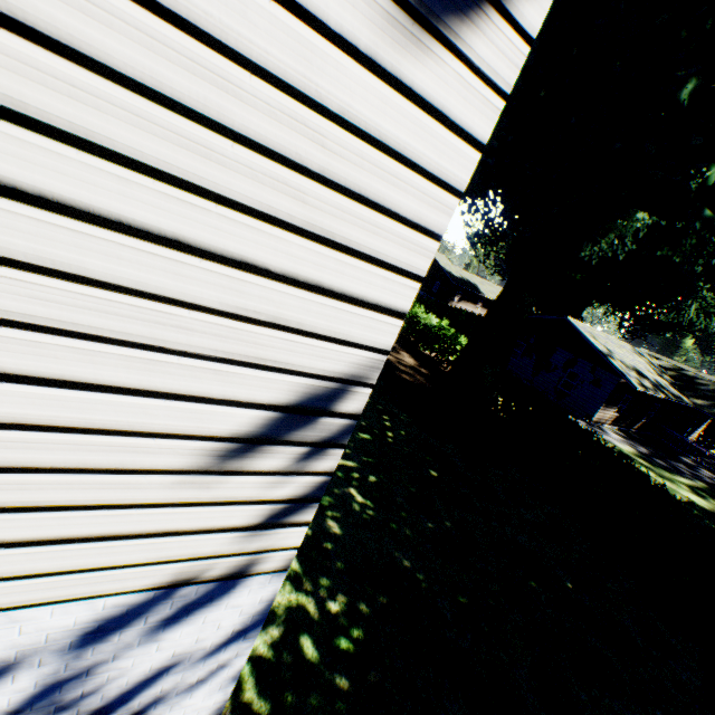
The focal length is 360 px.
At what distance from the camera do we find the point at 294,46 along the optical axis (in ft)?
3.07

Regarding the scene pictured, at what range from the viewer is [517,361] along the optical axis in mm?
29219

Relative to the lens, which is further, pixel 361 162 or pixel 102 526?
pixel 102 526

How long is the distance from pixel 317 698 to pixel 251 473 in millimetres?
4774

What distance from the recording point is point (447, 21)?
1054mm

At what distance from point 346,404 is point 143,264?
3.02 feet

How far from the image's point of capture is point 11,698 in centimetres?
155

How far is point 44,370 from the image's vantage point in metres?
1.04

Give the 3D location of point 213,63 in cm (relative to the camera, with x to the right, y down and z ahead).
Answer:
(-36, -73, 89)

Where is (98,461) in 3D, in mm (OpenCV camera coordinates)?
(-889, 359, 1229)

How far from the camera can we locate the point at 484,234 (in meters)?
17.7

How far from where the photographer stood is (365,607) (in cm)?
582

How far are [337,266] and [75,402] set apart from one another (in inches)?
37.1

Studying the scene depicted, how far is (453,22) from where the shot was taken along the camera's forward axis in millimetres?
1061

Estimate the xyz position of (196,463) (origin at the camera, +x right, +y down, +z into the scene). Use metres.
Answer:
(-0.63, 0.41, 1.39)

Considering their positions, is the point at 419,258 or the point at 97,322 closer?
the point at 97,322

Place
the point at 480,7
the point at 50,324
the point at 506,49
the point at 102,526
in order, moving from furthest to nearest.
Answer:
the point at 102,526
the point at 506,49
the point at 480,7
the point at 50,324

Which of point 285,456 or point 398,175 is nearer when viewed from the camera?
point 398,175

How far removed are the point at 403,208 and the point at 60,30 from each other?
956 millimetres

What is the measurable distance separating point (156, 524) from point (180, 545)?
18 centimetres

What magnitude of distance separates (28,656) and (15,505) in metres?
0.85

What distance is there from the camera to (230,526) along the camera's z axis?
63.7 inches

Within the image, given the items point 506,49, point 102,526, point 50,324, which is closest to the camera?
point 50,324
